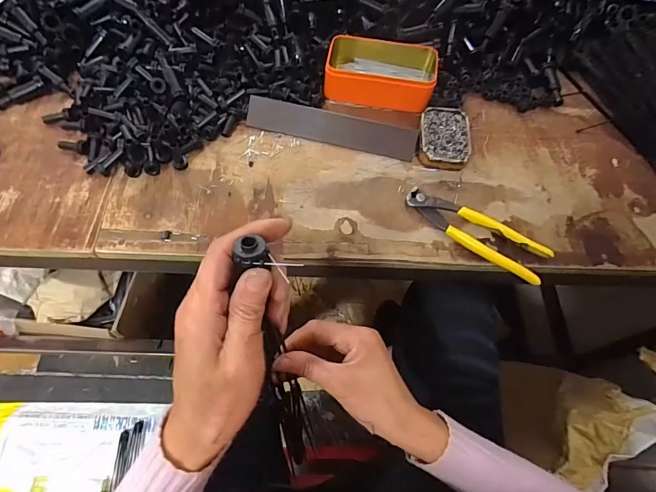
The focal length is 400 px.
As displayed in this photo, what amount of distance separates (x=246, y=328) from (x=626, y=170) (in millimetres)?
522

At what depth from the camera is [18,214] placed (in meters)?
0.428

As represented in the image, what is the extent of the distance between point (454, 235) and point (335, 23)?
1.183 ft

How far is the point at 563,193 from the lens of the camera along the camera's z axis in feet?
1.617

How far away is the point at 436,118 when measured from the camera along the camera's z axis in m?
0.516

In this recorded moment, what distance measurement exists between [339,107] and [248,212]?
203 millimetres

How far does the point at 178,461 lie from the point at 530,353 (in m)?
1.045

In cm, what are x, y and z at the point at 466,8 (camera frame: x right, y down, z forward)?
(19.1, -33.0, 56.1)

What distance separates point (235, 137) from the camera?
0.500m

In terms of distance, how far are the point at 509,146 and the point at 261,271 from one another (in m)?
0.430

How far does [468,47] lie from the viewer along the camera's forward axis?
1.844 feet

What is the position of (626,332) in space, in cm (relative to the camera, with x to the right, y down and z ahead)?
(53.0, 15.4, 73.5)

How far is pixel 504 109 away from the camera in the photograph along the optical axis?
1.808 ft

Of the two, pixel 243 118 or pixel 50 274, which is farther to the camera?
pixel 50 274

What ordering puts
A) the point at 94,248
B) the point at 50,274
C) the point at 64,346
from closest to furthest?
the point at 94,248, the point at 50,274, the point at 64,346

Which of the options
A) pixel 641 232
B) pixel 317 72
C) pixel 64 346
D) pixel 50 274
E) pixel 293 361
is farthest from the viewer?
pixel 64 346

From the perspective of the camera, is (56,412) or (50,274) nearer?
(50,274)

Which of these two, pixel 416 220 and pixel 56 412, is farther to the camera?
pixel 56 412

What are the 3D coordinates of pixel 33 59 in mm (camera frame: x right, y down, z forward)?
(-392, -247, 506)

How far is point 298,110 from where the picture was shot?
50.7cm

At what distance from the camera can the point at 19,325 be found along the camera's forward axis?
868mm

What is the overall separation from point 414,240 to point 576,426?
0.986 ft

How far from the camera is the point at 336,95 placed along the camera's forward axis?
1.766 feet
